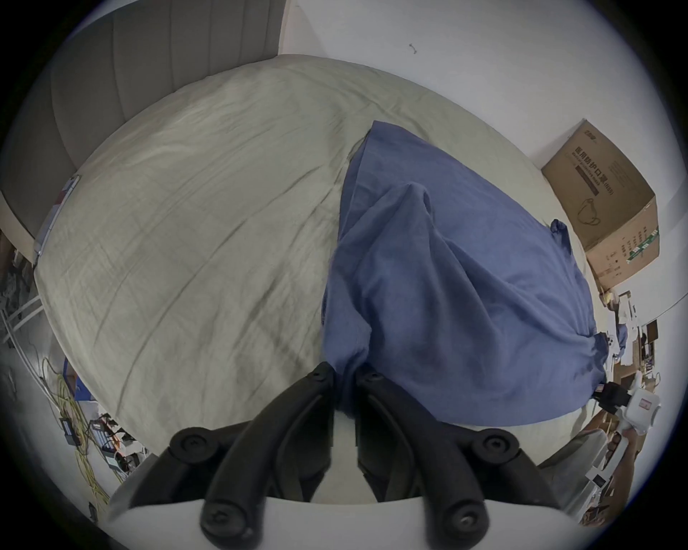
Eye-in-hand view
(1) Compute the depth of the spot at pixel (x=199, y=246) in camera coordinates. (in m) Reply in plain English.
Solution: Around 0.121 metres.
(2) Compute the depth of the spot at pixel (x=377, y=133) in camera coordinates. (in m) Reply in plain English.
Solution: Around 0.226 metres.
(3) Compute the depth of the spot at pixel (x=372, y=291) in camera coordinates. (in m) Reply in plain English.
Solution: Around 0.126 metres.
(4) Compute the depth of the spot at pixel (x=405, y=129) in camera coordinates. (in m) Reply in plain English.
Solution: Around 0.246 metres.
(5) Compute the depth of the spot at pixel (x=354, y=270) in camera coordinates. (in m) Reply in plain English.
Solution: Around 0.133 metres.
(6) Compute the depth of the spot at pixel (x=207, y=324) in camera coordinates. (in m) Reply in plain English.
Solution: Around 0.103 metres.
